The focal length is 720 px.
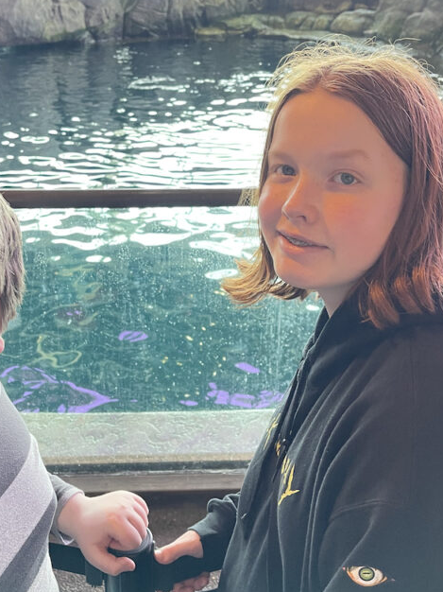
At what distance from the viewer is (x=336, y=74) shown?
28.5 inches

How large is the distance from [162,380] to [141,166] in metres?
5.08

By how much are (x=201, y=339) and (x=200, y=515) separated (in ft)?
4.24

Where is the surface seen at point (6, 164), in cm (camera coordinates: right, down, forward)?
(-231, -141, 750)

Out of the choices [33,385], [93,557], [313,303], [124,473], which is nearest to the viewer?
[93,557]

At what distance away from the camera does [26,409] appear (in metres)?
2.70

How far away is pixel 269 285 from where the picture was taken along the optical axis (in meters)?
1.00

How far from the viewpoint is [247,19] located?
16.5 meters

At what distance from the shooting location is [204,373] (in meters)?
2.74

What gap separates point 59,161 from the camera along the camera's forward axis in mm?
7601

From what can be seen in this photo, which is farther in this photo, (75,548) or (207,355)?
(207,355)

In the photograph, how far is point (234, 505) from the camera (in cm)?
97

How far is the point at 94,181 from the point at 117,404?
15.5ft

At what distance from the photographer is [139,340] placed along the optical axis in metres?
2.80

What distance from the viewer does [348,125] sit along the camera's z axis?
0.72 m

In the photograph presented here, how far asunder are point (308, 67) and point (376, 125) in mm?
108

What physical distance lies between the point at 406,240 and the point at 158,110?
9.35 meters

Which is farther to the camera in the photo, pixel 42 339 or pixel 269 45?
pixel 269 45

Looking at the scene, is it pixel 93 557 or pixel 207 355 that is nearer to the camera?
pixel 93 557

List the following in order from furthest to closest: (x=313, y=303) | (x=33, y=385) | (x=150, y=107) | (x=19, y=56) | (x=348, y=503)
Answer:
(x=19, y=56)
(x=150, y=107)
(x=313, y=303)
(x=33, y=385)
(x=348, y=503)

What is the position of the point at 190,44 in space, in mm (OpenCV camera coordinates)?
(-664, -5404, 15177)

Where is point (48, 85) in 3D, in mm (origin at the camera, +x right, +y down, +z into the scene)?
(-2711, -3298, 10955)

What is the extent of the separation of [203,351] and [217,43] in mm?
13640
